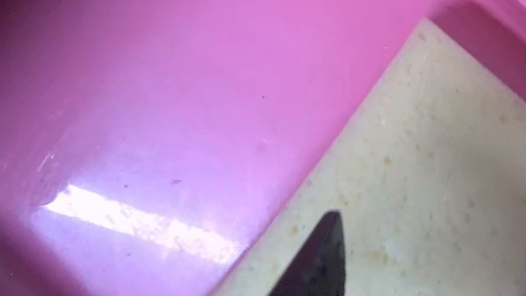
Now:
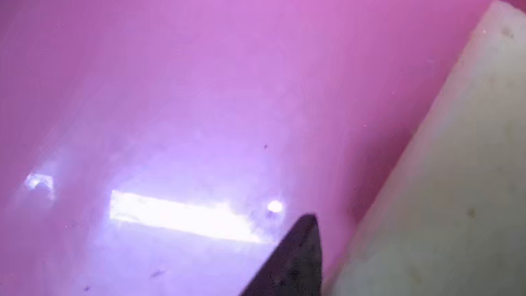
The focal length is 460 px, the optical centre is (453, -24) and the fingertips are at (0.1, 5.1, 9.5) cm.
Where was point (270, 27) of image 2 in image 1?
[271, 14]
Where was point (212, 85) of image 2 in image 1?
[231, 49]
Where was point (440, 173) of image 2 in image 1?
[368, 130]
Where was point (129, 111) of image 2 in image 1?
[173, 61]
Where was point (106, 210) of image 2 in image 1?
[146, 132]
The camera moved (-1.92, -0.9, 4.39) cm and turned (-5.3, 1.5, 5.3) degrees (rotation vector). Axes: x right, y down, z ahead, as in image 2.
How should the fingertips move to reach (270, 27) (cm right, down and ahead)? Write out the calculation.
In image 1: (271, 14)
Lens distortion: small
Without the rotation = (271, 14) rotated by (5.3, -1.5, -5.3) degrees = (260, -11)
Disparity in y = -11 - 27 = -38 px
Pixels from centre = -11 - (-24) = 13 px
Depth = (focal length * move down - pixels from centre * move ahead) / disparity = (460 * (-0.9) - 13 * 4.39) / (-38) = (-414 - 57.07) / (-38) = -471.07 / (-38) = 12.4 cm
Right of the camera = (x - centre x) * depth / focal length = (270 - 453) * 12.4 / 460 = -4.9 cm
Down from the camera = (y - centre y) * depth / focal length = (27 - (-24)) * 12.4 / 460 = 1.4 cm
From the fingertips = (right, down, depth) - fingertips = (-4.9, 1.4, 12.4) - (0.1, 5.1, 9.5) = (-5.0, -3.7, 2.9) cm
Is that point where the fingertips would close? no
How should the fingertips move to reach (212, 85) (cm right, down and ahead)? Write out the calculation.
In image 1: (231, 49)
Lens distortion: small
Without the rotation = (231, 49) rotated by (5.3, -1.5, -5.3) degrees = (225, 27)
Disparity in y = 27 - 85 = -58 px
Pixels from centre = 27 - (-24) = 51 px
Depth = (focal length * move down - pixels from centre * move ahead) / disparity = (460 * (-0.9) - 51 * 4.39) / (-58) = (-414 - 223.89) / (-58) = -637.89 / (-58) = 11.0 cm
Right of the camera ~ -5.7 cm
Down from the camera ~ 2.4 cm
From the fingertips = (right, down, depth) - fingertips = (-5.7, 2.4, 11.0) - (0.1, 5.1, 9.5) = (-5.8, -2.7, 1.5) cm
Is that point where the fingertips would close? no
